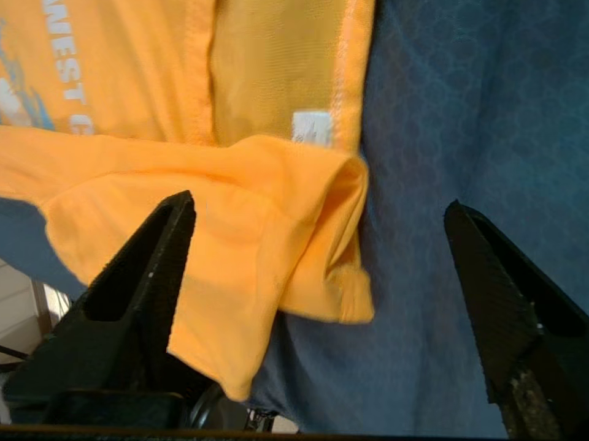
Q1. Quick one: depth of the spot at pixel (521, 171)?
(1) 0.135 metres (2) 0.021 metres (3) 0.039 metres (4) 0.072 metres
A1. 1

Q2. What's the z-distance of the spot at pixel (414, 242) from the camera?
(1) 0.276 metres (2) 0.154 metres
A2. 2

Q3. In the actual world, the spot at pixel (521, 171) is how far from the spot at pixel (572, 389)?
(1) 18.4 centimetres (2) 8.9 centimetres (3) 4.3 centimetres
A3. 2

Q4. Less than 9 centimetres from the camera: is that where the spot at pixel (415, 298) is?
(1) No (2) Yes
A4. 1

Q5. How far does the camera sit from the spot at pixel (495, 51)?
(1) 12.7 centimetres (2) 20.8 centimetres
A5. 1

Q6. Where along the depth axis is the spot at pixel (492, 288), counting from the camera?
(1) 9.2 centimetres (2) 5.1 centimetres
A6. 1

